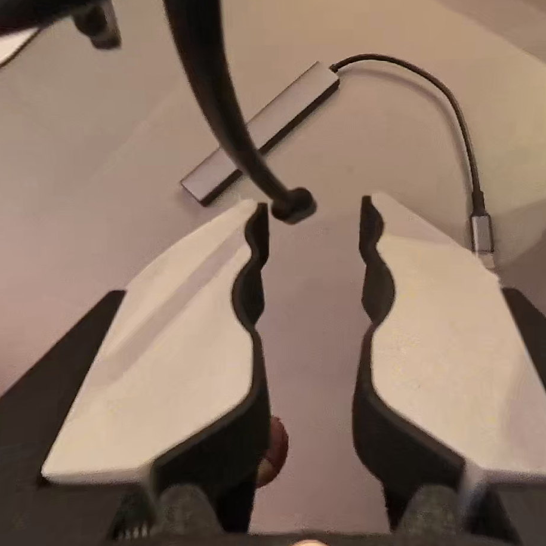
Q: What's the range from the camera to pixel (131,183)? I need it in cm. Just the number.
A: 31.0
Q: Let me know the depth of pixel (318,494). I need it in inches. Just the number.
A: 9.5
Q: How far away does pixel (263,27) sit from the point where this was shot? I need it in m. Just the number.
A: 0.331
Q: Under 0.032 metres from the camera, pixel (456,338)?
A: No
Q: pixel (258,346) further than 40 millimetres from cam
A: Yes
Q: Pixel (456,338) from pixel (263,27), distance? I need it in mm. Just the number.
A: 315
